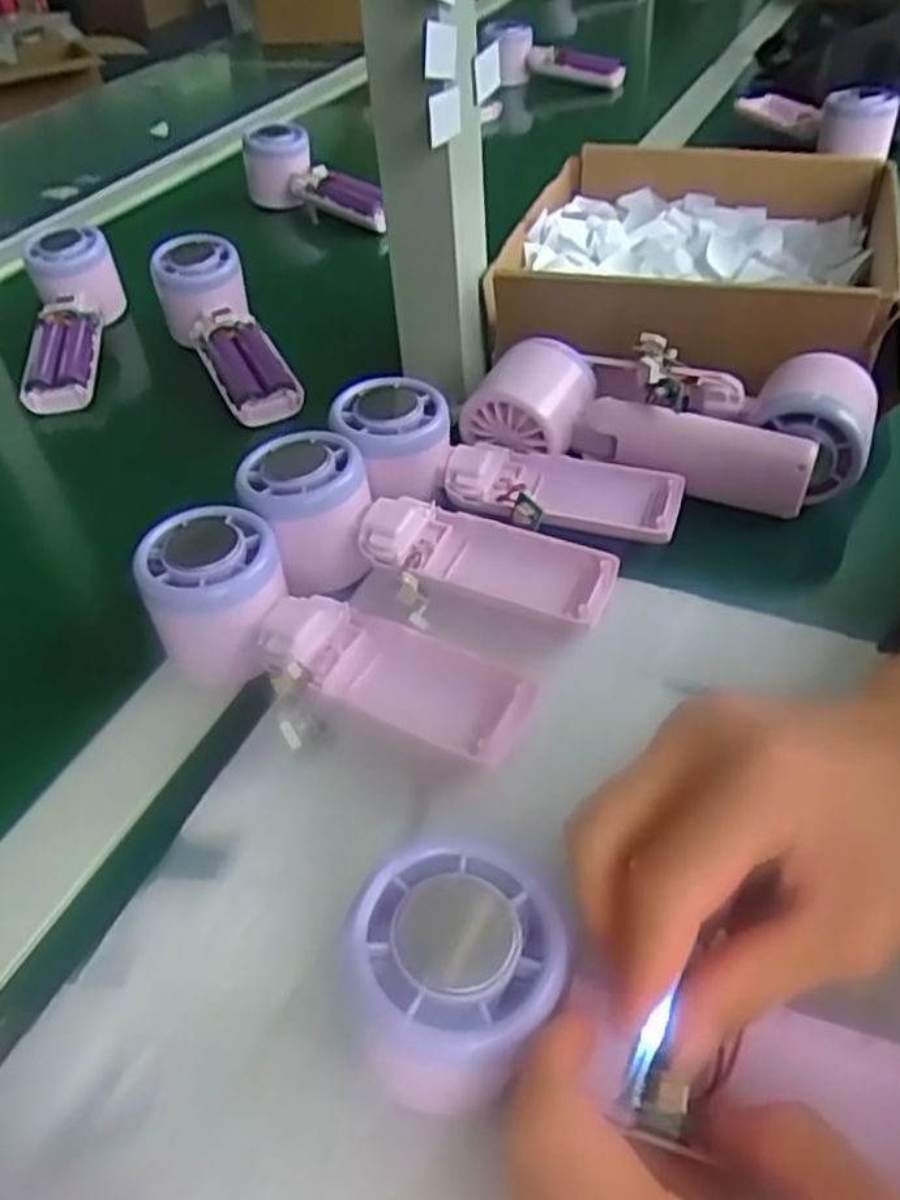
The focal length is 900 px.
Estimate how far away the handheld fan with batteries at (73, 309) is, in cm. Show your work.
Edges: (75, 226), (68, 413)
Real span ≈ 12.7 cm
Span in the image = √((75 - 68)² + (413 - 226)²) = 187 px
Distance from the camera = focal length · real span / span in the image = 900 · 12.7 / 187 = 61.1 cm
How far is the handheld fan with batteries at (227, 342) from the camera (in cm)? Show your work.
Edges: (178, 235), (268, 425)
Real span ≈ 13.5 cm
Span in the image = √((268 - 178)² + (425 - 235)²) = 210 px
Distance from the camera = focal length · real span / span in the image = 900 · 13.5 / 210 = 57.9 cm
